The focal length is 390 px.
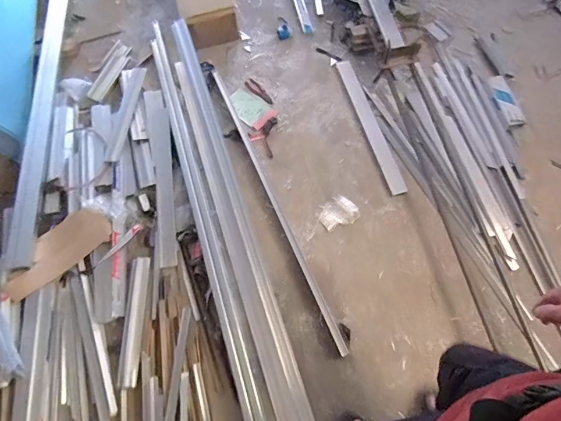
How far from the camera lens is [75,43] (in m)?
1.871

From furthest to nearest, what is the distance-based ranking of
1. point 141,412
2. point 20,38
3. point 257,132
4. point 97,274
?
point 20,38 > point 257,132 > point 97,274 > point 141,412

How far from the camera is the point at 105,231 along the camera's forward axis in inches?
56.32

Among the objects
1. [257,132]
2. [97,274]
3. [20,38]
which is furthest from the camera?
[20,38]

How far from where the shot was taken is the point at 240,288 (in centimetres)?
132.5

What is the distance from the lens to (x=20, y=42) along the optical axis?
5.919 ft

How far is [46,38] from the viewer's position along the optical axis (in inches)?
73.50

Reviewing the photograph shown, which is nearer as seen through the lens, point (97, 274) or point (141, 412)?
point (141, 412)

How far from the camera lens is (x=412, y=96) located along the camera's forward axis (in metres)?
1.611

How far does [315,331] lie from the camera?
128.1 cm

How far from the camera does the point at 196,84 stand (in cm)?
158.0

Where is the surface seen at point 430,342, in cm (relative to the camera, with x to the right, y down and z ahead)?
(49.0, 43.1, 126.9)

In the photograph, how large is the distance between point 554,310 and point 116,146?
1.528 m

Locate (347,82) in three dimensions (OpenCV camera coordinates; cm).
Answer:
(29.1, -55.4, 168.1)

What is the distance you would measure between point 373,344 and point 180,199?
2.791 ft

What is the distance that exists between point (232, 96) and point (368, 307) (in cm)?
103.9

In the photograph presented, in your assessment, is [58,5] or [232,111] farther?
[58,5]

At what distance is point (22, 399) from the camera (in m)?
1.200

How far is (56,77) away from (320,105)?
45.42 inches

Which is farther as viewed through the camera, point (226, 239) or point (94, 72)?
point (94, 72)

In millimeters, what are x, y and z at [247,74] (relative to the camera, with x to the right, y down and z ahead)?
(-147, -607, 1731)

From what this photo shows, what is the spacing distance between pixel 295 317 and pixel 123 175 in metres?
0.868

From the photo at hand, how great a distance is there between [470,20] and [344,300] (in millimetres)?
1452
